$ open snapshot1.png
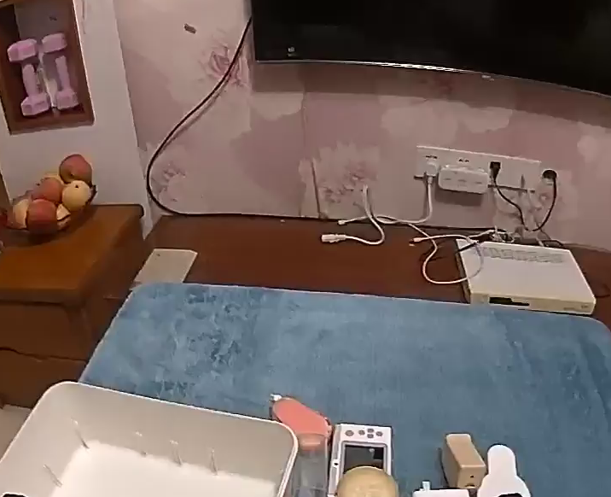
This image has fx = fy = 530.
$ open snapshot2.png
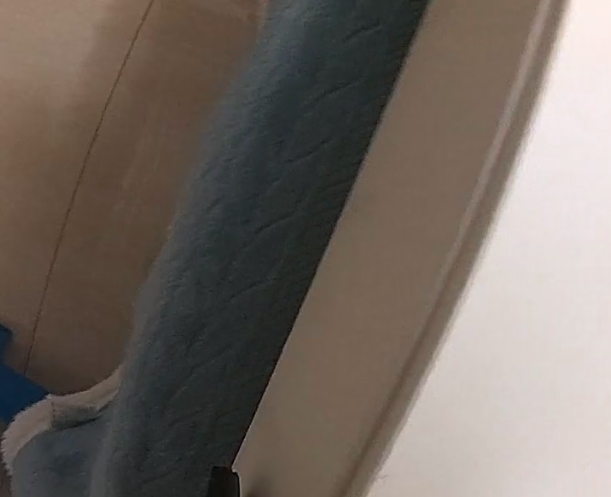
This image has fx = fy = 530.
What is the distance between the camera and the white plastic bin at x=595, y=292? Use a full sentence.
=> The white plastic bin at x=595, y=292 has a depth from the camera of 0.188 meters.
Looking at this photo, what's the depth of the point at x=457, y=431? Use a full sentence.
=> Looking through the camera, the point at x=457, y=431 is about 0.175 meters away.
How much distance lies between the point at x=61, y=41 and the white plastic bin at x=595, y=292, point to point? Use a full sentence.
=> The point at x=61, y=41 and the white plastic bin at x=595, y=292 are 0.870 meters apart.
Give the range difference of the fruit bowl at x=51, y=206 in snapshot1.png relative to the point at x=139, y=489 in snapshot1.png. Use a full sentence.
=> The range offset of the fruit bowl at x=51, y=206 in snapshot1.png beyond the point at x=139, y=489 in snapshot1.png is 0.725 meters.
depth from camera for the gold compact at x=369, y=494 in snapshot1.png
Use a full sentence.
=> The distance between the camera and the gold compact at x=369, y=494 in snapshot1.png comes out to 0.382 meters.
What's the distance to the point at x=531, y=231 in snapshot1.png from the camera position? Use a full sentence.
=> The point at x=531, y=231 in snapshot1.png sits 1.347 meters from the camera.
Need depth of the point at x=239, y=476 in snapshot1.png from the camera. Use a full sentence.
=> Seen from the camera, the point at x=239, y=476 in snapshot1.png lies at a depth of 0.431 meters.
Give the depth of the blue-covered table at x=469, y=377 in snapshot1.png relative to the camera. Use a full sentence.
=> The depth of the blue-covered table at x=469, y=377 in snapshot1.png is 0.539 meters.
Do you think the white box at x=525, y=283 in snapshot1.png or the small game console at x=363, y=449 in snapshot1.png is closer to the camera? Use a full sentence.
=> Of the white box at x=525, y=283 in snapshot1.png and the small game console at x=363, y=449 in snapshot1.png, nearest the camera position is the small game console.
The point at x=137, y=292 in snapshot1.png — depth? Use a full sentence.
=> The depth at the point at x=137, y=292 in snapshot1.png is 0.671 meters.
